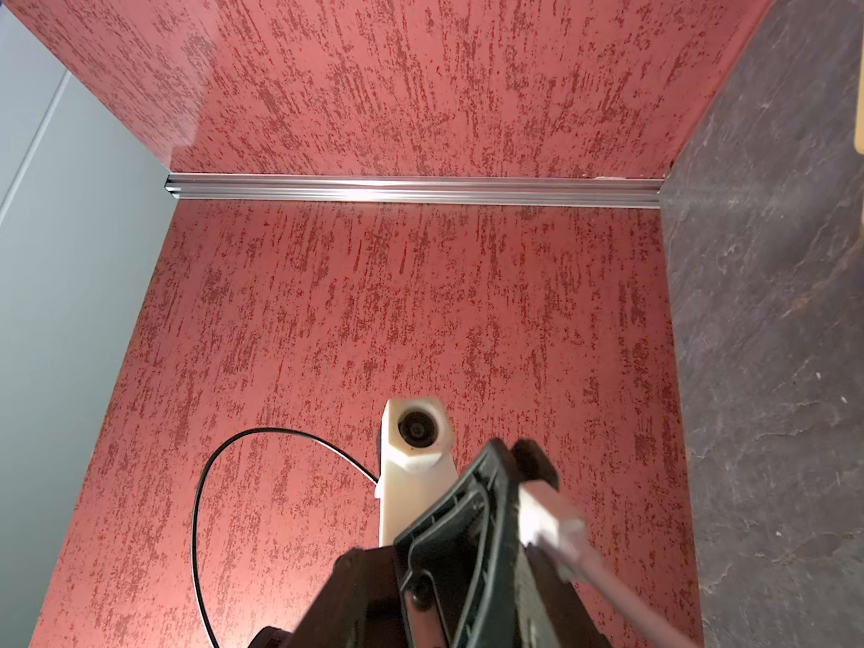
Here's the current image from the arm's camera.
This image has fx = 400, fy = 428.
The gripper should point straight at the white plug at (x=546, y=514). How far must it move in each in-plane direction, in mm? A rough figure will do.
25 mm right and 15 mm up should do it.

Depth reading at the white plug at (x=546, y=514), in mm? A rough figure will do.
It's 91 mm away.

